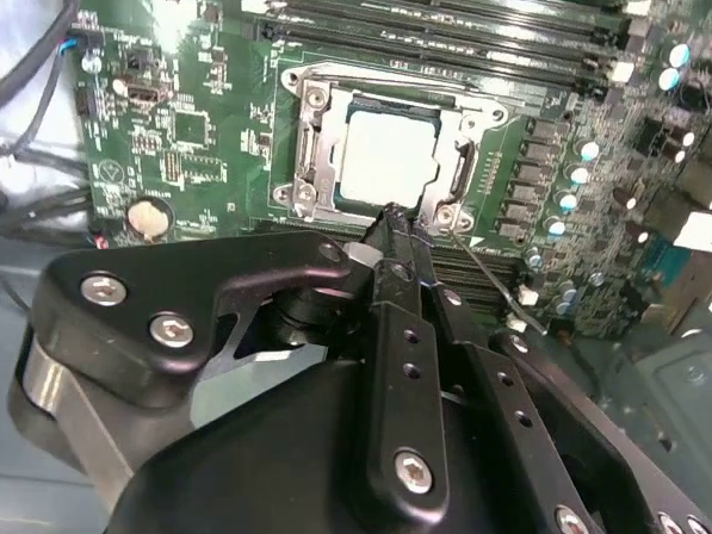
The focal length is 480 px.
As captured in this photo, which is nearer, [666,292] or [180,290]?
[180,290]

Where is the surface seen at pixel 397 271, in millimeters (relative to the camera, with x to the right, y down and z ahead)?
(11, 1, 126)

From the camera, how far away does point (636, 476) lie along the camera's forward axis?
8.4 centimetres

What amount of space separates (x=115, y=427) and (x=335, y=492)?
3.1 cm

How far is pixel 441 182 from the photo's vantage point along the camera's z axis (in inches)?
8.84

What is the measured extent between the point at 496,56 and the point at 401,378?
0.17 metres

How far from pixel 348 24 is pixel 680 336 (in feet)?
0.72

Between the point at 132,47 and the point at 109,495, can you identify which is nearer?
the point at 109,495

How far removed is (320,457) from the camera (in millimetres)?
66

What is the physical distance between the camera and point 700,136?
21.5cm

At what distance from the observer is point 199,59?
20.5 centimetres

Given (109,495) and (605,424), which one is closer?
(109,495)

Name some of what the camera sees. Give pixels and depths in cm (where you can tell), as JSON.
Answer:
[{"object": "thin wire lever", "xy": [508, 297]}, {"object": "cpu cover", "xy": [313, 161], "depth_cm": 22.2}]

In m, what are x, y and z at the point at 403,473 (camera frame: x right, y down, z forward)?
(0.006, 0.027, 0.061)

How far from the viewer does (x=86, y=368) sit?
0.07 m

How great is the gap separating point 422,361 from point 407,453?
2.4cm

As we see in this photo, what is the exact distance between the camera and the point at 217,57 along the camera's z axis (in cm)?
20.5

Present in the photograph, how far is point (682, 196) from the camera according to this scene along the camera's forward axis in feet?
0.72
